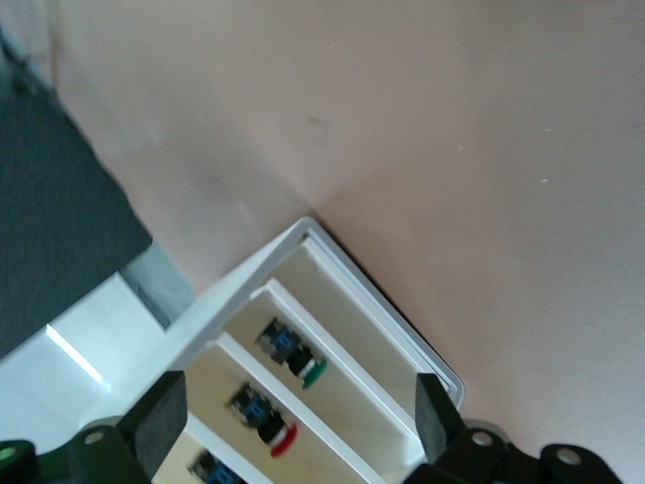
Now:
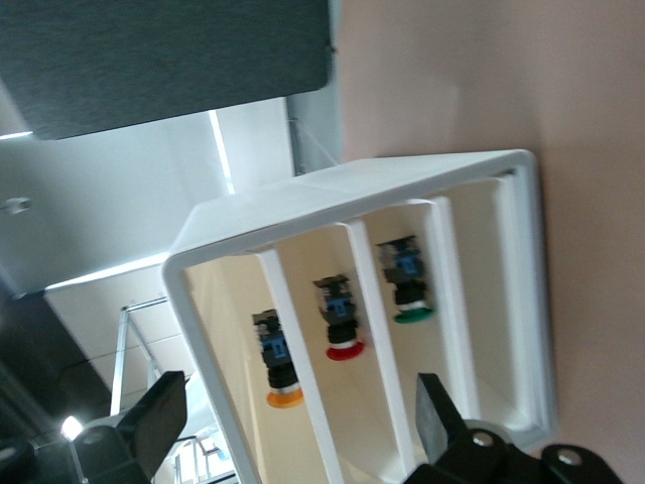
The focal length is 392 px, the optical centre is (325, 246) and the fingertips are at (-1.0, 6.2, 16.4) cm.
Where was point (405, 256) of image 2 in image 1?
[278, 336]
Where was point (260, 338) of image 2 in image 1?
[203, 480]
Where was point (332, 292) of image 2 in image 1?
[242, 402]
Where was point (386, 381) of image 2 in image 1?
[330, 444]
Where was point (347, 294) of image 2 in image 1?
[256, 396]
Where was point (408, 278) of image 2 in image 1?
[292, 350]
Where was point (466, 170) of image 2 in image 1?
[275, 252]
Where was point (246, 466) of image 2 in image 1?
out of view
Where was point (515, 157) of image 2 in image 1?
[302, 225]
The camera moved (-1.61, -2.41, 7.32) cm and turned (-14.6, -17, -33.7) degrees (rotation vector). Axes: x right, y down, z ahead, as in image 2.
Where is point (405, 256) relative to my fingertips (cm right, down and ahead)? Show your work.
Same point in image 1: (278, 336)
Lens distortion: small
With the camera's turn undone = (278, 336) rotated by (14.6, 17, 33.7) degrees = (376, 232)
Shift in x = 376 - 405 = -29 px
Pixels from centre = 376 - 325 = 51 px
Depth = (focal length * move right - pixels from centre * move ahead) / shift = (392 * (-1.61) - 51 * 7.32) / (-29) = (-631.12 - 373.32) / (-29) = -1004.44 / (-29) = 34.6 cm
Right of the camera = (x - centre x) * depth / focal length = (405 - 325) * 34.6 / 392 = 7.1 cm
Down from the camera = (y - centre y) * depth / focal length = (256 - 246) * 34.6 / 392 = 0.9 cm
From the fingertips = (right, down, depth) - fingertips = (7.1, 0.9, 34.6) - (-1.0, 6.2, 16.4) = (8.1, -5.3, 18.2) cm
Between the fingers? no
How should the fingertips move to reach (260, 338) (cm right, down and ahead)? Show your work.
Same point in image 1: (203, 480)
Lens distortion: small
With the camera's turn undone = (203, 480) rotated by (14.6, 17, 33.7) degrees = (258, 296)
Shift in y = 296 - 338 = -42 px
Pixels from centre = 296 - 246 = 50 px
Depth = (focal length * move down - pixels from centre * move ahead) / shift = (392 * (-2.41) - 50 * 7.32) / (-42) = (-944.72 - 366) / (-42) = -1310.72 / (-42) = 31.2 cm
Right of the camera = (x - centre x) * depth / focal length = (260 - 325) * 31.2 / 392 = -5.2 cm
Down from the camera = (y - centre y) * depth / focal length = (338 - 246) * 31.2 / 392 = 7.3 cm
From the fingertips = (right, down, depth) - fingertips = (-5.2, 7.3, 31.2) - (-1.0, 6.2, 16.4) = (-4.2, 1.1, 14.8) cm
Between the fingers? no
